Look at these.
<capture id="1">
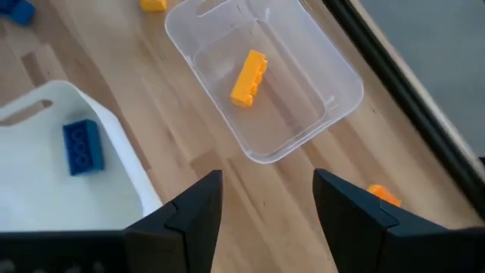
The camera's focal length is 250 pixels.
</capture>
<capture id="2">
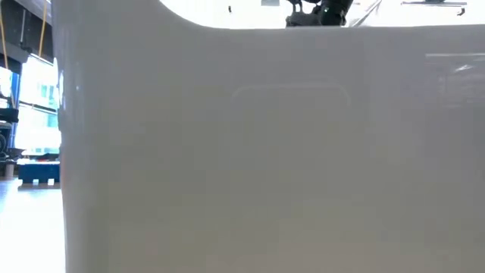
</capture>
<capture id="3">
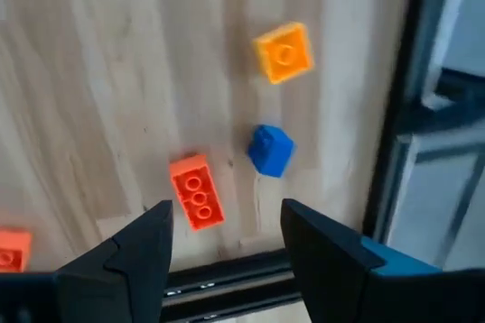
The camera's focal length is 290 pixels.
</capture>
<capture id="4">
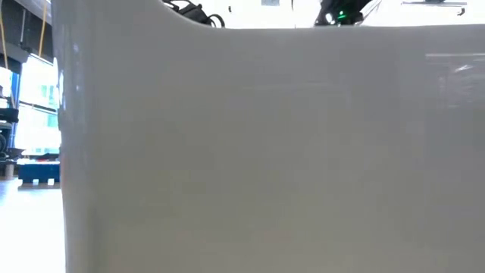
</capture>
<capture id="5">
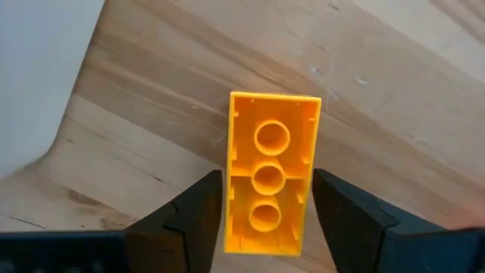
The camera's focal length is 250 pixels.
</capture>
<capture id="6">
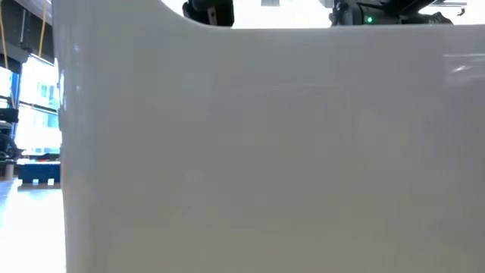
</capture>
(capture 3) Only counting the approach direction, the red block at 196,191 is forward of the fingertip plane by 12.8 cm.
